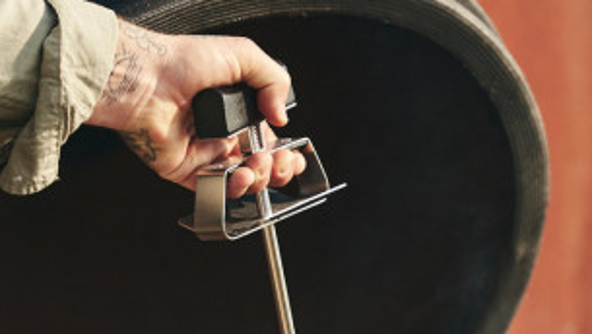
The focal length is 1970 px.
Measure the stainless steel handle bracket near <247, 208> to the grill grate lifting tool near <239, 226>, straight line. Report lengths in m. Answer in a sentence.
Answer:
I'd say 0.04 m.
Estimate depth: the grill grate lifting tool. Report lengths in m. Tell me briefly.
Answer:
1.19 m from the camera.
